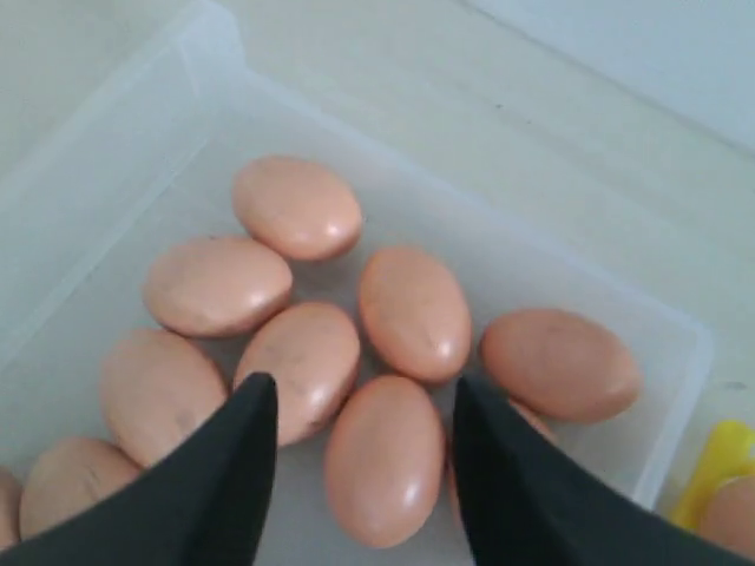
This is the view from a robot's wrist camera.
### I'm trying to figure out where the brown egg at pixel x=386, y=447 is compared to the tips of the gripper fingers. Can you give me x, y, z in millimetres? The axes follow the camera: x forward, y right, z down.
82, 4, 33

